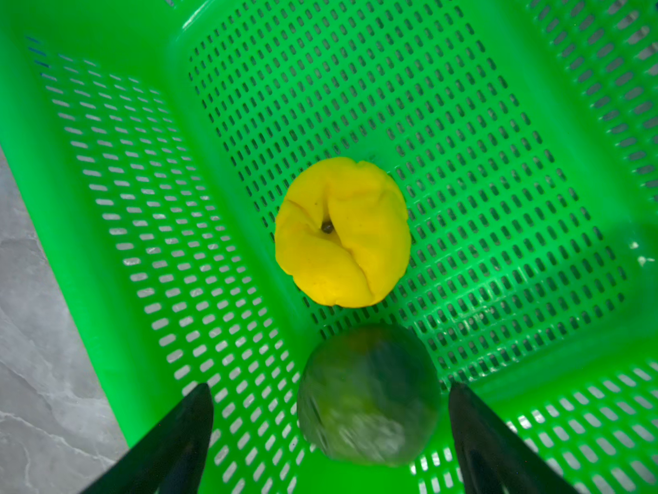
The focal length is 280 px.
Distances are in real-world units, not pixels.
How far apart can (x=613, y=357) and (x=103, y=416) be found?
14.20 inches

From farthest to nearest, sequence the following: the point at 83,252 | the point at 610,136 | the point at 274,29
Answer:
the point at 274,29 → the point at 610,136 → the point at 83,252

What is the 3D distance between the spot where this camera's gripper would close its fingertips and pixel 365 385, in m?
0.033

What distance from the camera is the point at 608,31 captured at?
11.6cm

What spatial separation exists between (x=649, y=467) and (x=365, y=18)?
0.242 m

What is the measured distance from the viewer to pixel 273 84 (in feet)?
0.606

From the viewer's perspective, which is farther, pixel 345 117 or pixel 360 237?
pixel 345 117

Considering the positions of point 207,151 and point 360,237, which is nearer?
point 360,237

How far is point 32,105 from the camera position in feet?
0.391

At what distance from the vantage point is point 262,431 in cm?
14.0

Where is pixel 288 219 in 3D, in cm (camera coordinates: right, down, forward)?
(-1.8, -1.2, 12.4)

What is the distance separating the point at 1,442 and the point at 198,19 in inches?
15.65

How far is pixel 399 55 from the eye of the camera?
0.548 feet

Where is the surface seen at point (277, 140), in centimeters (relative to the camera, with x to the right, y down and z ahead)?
(-3.5, -6.8, 18.6)

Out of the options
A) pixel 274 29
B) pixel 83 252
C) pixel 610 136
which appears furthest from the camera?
pixel 274 29

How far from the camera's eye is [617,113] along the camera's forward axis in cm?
13.0

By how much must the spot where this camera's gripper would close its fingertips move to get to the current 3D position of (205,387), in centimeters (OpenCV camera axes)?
(-4.0, -0.4, -0.3)

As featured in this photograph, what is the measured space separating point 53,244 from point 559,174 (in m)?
0.245

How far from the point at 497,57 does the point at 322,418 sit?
20.0 centimetres

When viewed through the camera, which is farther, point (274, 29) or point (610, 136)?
point (274, 29)

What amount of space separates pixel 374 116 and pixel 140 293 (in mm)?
154

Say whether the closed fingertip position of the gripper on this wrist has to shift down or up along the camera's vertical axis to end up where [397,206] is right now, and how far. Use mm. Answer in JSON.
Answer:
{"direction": "up", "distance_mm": 64}

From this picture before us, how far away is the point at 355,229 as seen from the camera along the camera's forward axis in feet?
0.381

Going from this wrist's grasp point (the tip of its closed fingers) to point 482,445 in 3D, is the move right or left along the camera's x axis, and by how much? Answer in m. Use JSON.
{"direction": "right", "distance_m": 0.041}

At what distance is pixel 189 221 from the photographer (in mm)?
162

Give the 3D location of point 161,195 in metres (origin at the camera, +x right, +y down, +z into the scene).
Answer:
(-0.094, -0.027, 0.154)

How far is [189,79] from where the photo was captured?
0.200 metres
